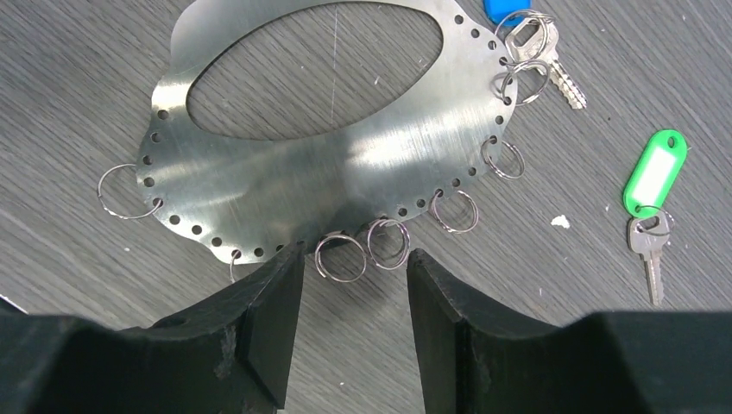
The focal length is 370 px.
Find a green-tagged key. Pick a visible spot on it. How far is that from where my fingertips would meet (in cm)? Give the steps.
Where the fingertips would meet: pixel (353, 257), depth ≈ 14.9 cm
Green-tagged key: pixel (652, 180), depth ≈ 19.3 cm
Forward = object depth - fingertip depth = 19.3 - 14.9 = 4.4 cm
Right of the fingertips ≈ 15.5 cm
Down from the fingertips ≈ -3.4 cm
Total distance = sqrt(forward^2 + right^2 + down^2) = sqrt(4.4^2 + 15.5^2 + (-3.4)^2) = 16.5 cm
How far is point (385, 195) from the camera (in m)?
0.17
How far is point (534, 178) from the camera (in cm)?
18.5
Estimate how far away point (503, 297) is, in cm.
19.0
